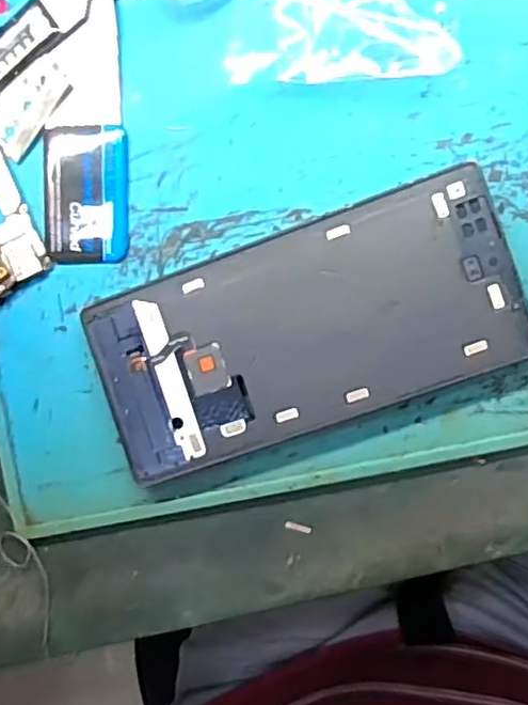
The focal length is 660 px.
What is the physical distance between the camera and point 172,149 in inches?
10.79

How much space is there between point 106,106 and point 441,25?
0.134 meters

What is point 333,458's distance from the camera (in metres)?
0.258

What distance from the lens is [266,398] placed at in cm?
25.6

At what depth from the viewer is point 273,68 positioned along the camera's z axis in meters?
0.260

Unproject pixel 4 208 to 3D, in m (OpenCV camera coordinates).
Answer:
(-0.105, -0.058, 0.281)

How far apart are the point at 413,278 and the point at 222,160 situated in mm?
90

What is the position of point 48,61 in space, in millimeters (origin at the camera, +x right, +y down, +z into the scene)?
(-86, -117, 281)

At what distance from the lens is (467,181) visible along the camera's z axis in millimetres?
245

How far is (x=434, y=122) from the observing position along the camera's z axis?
0.838 ft

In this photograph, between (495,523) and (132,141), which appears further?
(132,141)

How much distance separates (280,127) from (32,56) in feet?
0.347

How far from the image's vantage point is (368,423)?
25.5 cm

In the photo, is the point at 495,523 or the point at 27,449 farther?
the point at 27,449

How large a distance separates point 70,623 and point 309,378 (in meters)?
0.145

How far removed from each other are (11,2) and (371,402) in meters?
0.218

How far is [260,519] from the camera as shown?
262mm

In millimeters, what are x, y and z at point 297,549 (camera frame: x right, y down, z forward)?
(13, 79, 260)

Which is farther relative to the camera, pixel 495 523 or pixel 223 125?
pixel 223 125

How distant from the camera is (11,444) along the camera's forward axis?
0.930ft

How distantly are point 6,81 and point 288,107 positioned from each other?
4.60 inches
